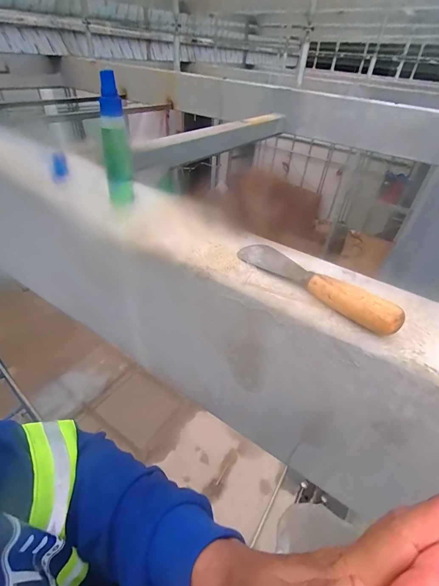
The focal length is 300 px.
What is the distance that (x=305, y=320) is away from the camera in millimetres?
239

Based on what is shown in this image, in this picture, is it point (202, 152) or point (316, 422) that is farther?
point (202, 152)

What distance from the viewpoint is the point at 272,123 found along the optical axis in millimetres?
1774

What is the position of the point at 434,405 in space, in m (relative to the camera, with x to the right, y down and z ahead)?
(0.154, 0.081, 0.212)

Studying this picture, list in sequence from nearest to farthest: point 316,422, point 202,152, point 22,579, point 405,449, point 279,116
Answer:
point 22,579 → point 405,449 → point 316,422 → point 202,152 → point 279,116

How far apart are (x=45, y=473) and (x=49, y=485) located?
1.0 cm

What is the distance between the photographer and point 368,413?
0.251 metres

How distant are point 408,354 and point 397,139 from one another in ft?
6.723

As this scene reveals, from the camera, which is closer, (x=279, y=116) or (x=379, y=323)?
(x=379, y=323)

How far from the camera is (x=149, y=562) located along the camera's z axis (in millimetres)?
214

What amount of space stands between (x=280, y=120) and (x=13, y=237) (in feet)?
6.179

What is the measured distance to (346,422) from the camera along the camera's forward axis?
272 mm

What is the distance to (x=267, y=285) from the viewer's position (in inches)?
10.46

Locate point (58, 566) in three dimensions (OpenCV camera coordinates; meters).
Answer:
(-0.133, 0.226, 0.245)

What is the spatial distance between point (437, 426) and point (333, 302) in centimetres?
11.6

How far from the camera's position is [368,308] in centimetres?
21.9

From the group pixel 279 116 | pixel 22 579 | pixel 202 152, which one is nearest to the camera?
pixel 22 579

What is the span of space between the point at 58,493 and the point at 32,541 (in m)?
0.035

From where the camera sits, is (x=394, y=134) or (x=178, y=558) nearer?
(x=178, y=558)

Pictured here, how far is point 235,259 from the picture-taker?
0.970 ft

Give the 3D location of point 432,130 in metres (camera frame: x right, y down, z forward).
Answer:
(1.179, -0.899, 1.634)

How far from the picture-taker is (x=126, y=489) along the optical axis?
0.260 metres

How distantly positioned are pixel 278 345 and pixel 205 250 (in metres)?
0.120
